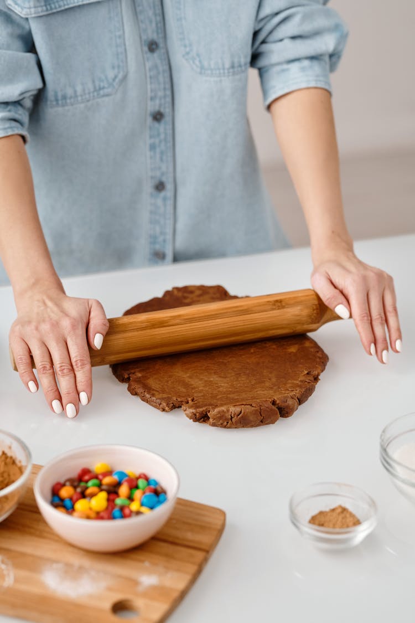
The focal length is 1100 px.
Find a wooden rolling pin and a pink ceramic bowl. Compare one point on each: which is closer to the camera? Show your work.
Wooden rolling pin: at (212, 324), depth ≈ 124.4 cm
Pink ceramic bowl: at (108, 528), depth ≈ 91.0 cm
Comparison: 91.0 < 124.4
Answer: pink ceramic bowl
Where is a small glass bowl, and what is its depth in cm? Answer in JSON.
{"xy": [329, 501], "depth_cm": 99.8}
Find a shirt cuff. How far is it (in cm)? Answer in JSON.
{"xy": [294, 76], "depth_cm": 148.6}
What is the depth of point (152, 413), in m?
1.175
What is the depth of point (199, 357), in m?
1.263
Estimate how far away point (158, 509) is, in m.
0.923
